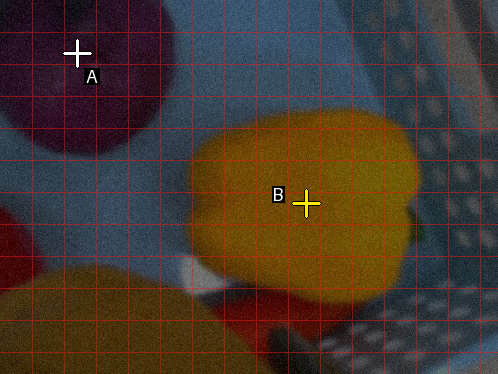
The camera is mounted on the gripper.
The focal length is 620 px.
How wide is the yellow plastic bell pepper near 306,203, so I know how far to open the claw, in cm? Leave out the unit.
7.7
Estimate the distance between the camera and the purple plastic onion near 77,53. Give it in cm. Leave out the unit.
21.4
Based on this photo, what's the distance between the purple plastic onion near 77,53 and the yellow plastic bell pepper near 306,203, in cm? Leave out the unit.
9.5
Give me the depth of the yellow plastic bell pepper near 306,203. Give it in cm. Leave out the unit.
21.6
